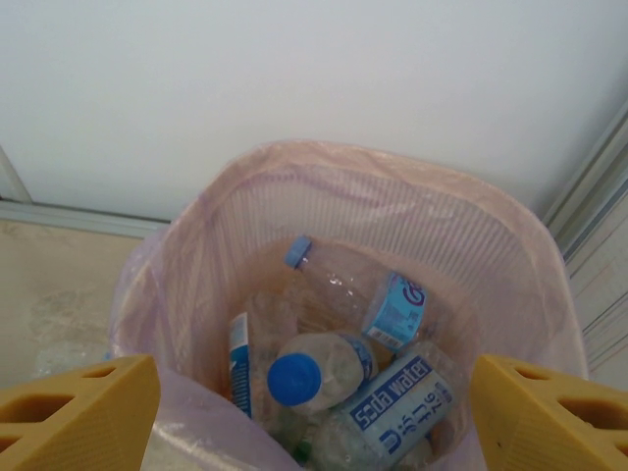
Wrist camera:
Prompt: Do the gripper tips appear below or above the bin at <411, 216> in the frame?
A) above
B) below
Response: B)

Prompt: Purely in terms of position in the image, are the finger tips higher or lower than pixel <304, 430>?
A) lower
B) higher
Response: B)

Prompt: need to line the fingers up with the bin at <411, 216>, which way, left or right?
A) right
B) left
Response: A)

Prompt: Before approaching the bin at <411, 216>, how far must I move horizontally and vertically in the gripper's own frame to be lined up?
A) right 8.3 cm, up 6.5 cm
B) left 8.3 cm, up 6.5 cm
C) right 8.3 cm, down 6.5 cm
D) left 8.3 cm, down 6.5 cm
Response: C)

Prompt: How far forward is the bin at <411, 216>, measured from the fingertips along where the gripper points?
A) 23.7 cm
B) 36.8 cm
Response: A)

